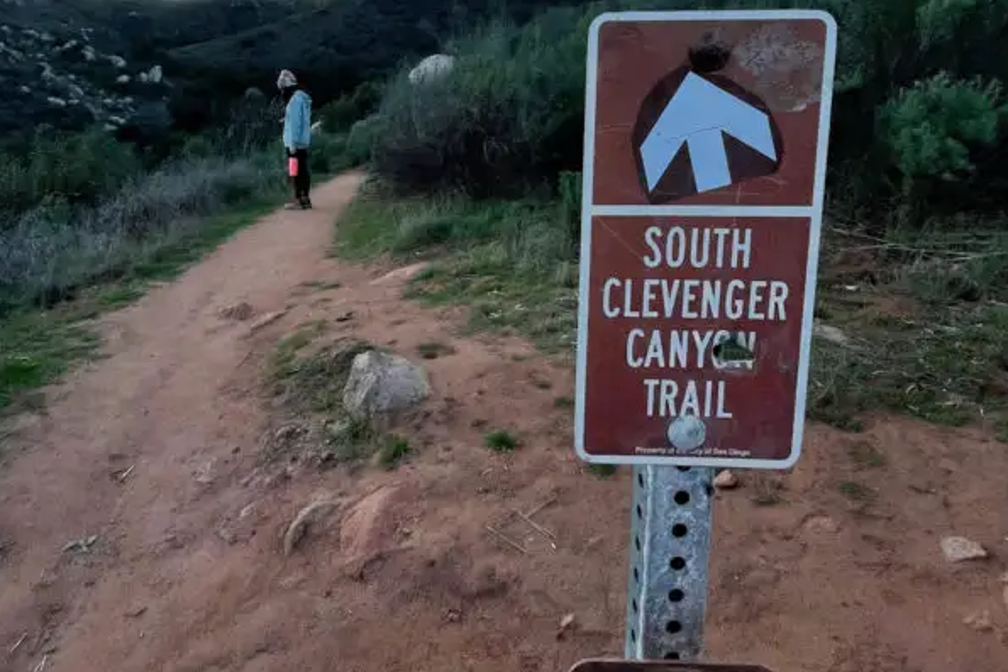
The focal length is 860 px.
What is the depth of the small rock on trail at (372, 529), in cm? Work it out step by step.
Edge pixels: (371, 491), (358, 573)
Actual size ≈ 33.2 cm
Size in pixels = sqrt((371 - 358)^2 + (573 - 491)^2) = 83 px
Depth = focal length * actual size / size in pixels = 860 * 33.2 / 83 = 344.0 cm
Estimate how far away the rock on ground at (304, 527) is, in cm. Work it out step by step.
Edge pixels: (327, 497), (283, 550)
Actual size ≈ 28.8 cm
Size in pixels = sqrt((327 - 283)^2 + (550 - 497)^2) = 69 px
Depth = focal length * actual size / size in pixels = 860 * 28.8 / 69 = 359.0 cm
